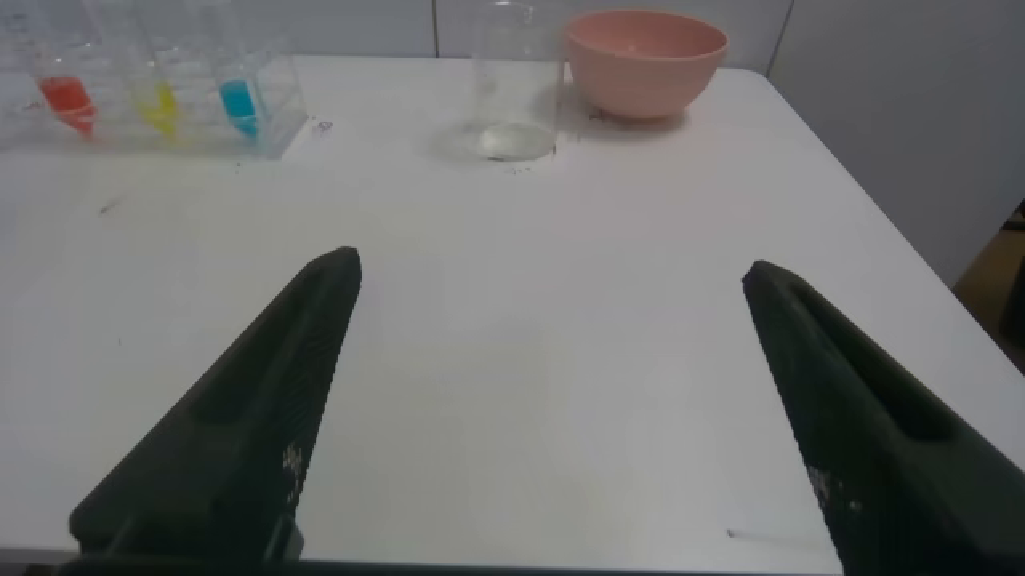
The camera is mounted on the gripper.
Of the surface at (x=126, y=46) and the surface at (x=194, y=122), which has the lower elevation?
surface at (x=194, y=122)

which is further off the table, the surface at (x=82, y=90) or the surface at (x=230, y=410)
surface at (x=230, y=410)

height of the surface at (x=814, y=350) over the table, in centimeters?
14.9

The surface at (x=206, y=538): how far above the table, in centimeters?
15.4

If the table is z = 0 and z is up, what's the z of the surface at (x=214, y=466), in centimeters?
15.5

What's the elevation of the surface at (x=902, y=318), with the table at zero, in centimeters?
0.0

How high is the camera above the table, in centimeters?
21.8

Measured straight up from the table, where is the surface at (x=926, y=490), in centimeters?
15.4

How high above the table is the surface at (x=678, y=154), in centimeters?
0.0

